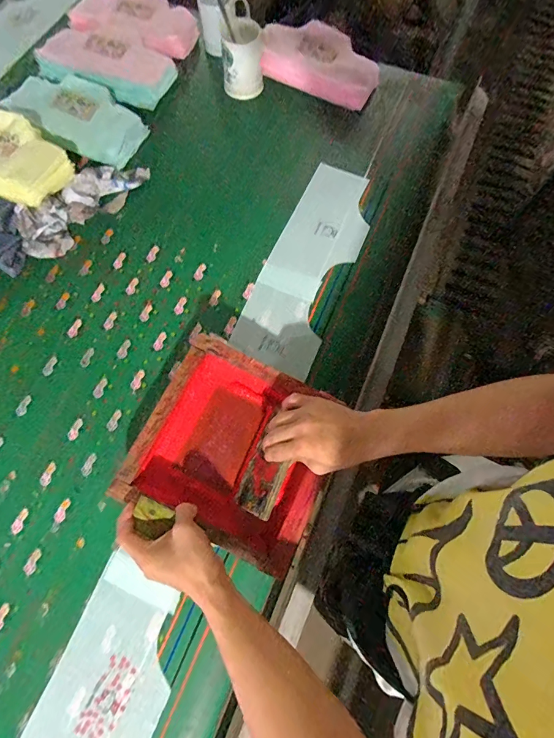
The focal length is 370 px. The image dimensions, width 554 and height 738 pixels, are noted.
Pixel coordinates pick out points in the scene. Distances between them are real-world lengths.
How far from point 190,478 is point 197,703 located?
302 millimetres

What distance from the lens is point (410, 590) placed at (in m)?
0.381

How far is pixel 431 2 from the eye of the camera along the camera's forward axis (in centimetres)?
136.9

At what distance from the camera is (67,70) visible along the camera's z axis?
807mm

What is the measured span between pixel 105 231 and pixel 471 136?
0.767 metres

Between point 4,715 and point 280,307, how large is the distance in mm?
700

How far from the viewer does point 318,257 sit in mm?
708

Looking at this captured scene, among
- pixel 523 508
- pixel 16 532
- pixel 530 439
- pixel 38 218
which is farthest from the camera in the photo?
pixel 38 218

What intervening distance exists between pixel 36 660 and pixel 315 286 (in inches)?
27.88

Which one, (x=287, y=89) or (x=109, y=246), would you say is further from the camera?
(x=287, y=89)

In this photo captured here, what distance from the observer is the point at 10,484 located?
580 mm

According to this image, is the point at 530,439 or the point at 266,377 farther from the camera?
the point at 266,377

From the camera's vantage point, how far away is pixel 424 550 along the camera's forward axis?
1.281 ft

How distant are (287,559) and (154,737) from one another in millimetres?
279

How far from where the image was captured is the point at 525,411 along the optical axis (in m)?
0.407

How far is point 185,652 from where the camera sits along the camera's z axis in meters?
0.532

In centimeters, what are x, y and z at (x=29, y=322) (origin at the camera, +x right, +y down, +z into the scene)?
(-44.2, -8.3, 66.9)

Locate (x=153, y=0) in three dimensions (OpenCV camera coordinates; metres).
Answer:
(-0.281, -0.838, 0.850)

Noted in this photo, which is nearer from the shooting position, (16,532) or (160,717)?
(160,717)

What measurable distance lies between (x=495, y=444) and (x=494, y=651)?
22.5cm

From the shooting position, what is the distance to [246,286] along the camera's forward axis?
2.289 ft

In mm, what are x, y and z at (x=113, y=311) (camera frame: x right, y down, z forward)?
(-294, -104, 674)

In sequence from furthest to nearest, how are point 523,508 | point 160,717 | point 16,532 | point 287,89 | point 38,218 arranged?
point 287,89
point 38,218
point 16,532
point 160,717
point 523,508
